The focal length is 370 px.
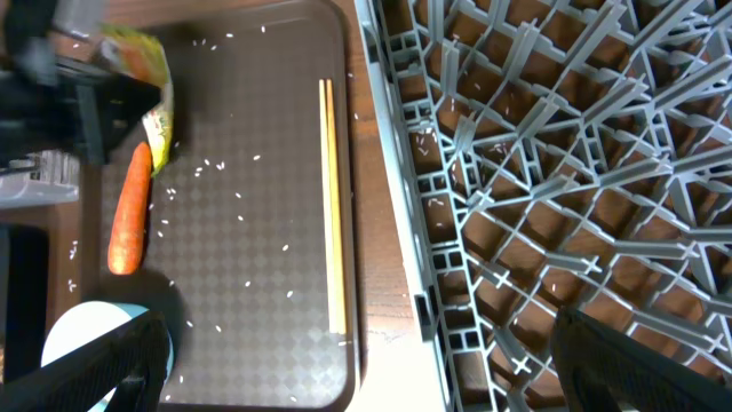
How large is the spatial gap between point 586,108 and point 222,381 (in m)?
0.415

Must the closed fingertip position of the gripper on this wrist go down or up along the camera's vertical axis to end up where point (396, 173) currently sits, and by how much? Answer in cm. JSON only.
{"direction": "up", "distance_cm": 5.5}

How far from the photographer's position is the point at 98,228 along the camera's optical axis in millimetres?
404

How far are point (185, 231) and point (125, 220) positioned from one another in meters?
0.059

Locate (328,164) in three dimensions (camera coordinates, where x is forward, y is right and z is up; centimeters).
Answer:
(35.5, -3.2, 3.8)

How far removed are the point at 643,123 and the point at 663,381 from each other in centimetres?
30.5

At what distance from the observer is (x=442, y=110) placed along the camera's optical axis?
33.8cm

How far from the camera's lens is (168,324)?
37.7 centimetres

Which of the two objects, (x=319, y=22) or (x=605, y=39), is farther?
(x=319, y=22)

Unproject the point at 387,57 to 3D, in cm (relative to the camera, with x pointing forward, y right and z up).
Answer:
(34.1, 2.3, 13.5)

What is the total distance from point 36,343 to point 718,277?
64.1 cm

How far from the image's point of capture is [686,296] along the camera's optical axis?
0.285 metres

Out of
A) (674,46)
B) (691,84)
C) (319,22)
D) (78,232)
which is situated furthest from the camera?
(78,232)

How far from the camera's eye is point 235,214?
372 mm

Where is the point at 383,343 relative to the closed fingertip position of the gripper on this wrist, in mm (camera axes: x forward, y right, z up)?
(239, 19, -91)

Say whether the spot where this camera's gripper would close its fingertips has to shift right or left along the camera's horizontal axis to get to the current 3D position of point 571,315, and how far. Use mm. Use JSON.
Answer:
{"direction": "right", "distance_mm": 48}

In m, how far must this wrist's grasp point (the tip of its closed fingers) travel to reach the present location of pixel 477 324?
0.239

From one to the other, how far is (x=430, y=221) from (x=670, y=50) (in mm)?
236

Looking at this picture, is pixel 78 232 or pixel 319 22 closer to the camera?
pixel 319 22

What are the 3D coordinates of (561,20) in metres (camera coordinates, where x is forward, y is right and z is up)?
(0.321, 0.173, 0.161)

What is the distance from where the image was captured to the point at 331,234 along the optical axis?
0.348m

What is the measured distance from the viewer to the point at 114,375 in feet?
0.232

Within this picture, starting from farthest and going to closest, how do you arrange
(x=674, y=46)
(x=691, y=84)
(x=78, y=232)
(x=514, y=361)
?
1. (x=78, y=232)
2. (x=674, y=46)
3. (x=691, y=84)
4. (x=514, y=361)

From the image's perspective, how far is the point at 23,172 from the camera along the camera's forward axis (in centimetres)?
34.4

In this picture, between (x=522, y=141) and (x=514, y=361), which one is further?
(x=522, y=141)

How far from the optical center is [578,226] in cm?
29.3

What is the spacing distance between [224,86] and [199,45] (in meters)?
0.059
